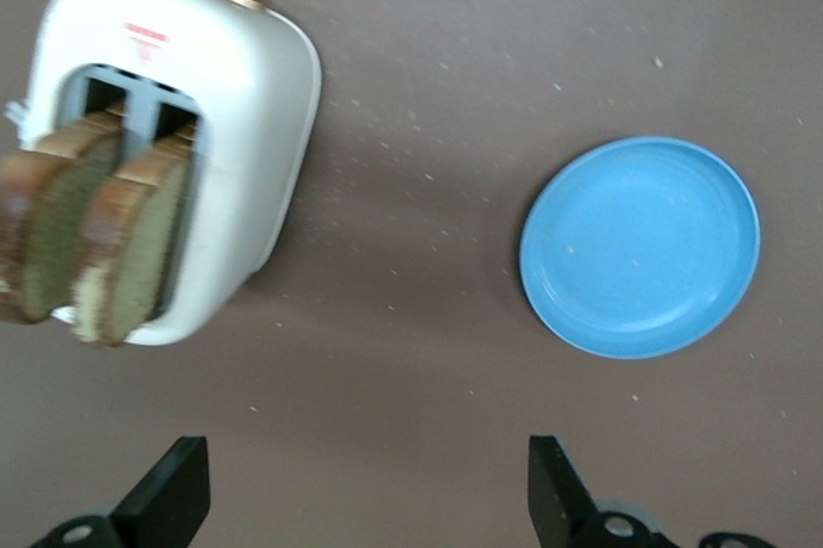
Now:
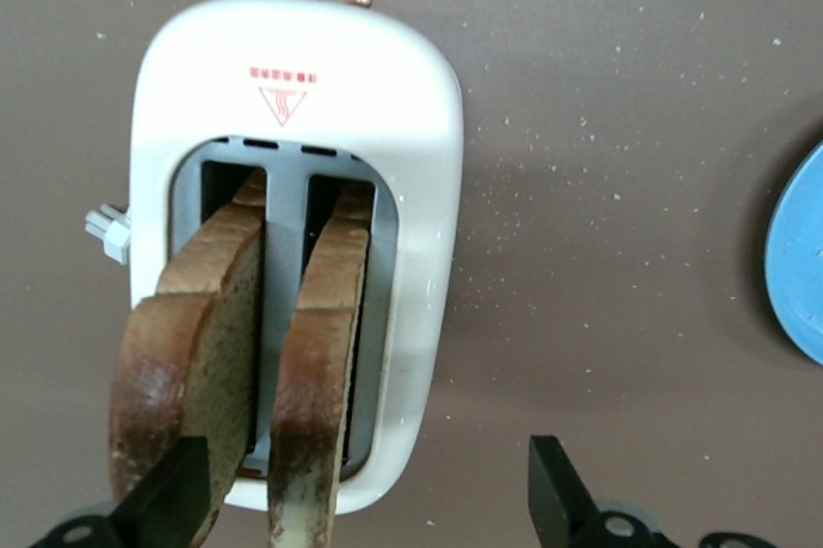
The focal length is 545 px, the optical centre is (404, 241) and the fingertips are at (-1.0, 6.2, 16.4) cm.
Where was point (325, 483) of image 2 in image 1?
[111, 278]
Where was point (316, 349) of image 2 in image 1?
[115, 198]
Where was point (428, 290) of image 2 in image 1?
[227, 196]
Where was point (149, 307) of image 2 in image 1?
[16, 154]
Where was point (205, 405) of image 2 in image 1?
[49, 228]
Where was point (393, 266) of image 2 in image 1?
[205, 175]
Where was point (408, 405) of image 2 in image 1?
[204, 272]
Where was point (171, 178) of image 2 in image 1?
[64, 84]
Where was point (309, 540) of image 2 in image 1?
[96, 313]
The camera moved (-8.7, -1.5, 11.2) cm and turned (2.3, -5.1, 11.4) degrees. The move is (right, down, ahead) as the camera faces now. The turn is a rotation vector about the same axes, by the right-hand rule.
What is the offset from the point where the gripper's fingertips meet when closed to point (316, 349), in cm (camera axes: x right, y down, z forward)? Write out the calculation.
Match in image 1: (115, 198)
Lens distortion: small
With the camera's turn undone = (115, 198) rotated by (-2.3, 5.1, -11.4) degrees = (174, 272)
Disparity in x = 174 − 316 = -142 px
Pixels from centre = 174 − 404 = -230 px
Depth = (focal length × move right − pixels from centre × move ahead) / disparity = (545 × (-8.7) − (-230) × 11.2) / (-142) = (-4741.5 − (-2576)) / (-142) = -2165.5 / (-142) = 15.2 cm
Right of the camera = (x − centre x) × depth / focal length = (316 − 404) × 15.2 / 545 = -2.5 cm
Down from the camera = (y − centre y) × depth / focal length = (349 − 241) × 15.2 / 545 = 3.0 cm
Offset = (right, down, depth) − fingertips = (-2.5, 3.0, 15.2) − (-1.0, 6.2, 16.4) = (-1.5, -3.2, -1.2) cm
Between the fingers? no
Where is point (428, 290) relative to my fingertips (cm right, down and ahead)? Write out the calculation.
Match in image 1: (227, 196)
Lens distortion: small
With the camera's turn undone = (227, 196) rotated by (-2.3, 5.1, -11.4) degrees = (276, 249)
Disparity in x = 276 − 428 = -152 px
Pixels from centre = 276 − 404 = -128 px
Depth = (focal length × move right − pixels from centre × move ahead) / disparity = (545 × (-8.7) − (-128) × 11.2) / (-152) = (-4741.5 − (-1433.6)) / (-152) = -3307.9 / (-152) = 21.8 cm
Right of the camera = (x − centre x) × depth / focal length = (428 − 404) × 21.8 / 545 = 1.0 cm
Down from the camera = (y − centre y) × depth / focal length = (290 − 241) × 21.8 / 545 = 2.0 cm
Offset = (right, down, depth) − fingertips = (1.0, 2.0, 21.8) − (-1.0, 6.2, 16.4) = (2.0, -4.2, 5.4) cm
Between the fingers? no
